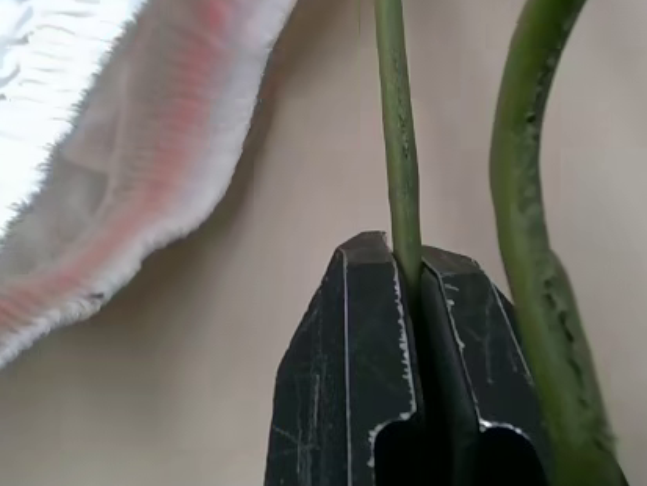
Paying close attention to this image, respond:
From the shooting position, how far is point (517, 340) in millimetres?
65

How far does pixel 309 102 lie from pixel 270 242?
37 millimetres

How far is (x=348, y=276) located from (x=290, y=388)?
0.050ft

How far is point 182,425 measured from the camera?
142 millimetres

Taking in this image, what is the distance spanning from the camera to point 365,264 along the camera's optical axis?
76 mm

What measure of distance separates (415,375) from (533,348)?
1.2cm

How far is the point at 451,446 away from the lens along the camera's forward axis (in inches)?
2.40

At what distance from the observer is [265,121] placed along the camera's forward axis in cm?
15.6

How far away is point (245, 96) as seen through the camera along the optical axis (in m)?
0.146

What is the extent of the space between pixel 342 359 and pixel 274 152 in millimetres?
97

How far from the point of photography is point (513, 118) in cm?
5.9

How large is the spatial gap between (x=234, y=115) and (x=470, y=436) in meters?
0.107

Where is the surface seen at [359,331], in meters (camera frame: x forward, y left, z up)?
(0.067, -0.004, -0.009)

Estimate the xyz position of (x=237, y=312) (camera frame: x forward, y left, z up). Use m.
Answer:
(0.147, 0.020, -0.016)

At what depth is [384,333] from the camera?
6.6cm

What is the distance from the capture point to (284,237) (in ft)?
0.494

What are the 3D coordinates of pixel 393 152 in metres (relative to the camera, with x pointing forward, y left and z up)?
(0.088, -0.010, 0.013)
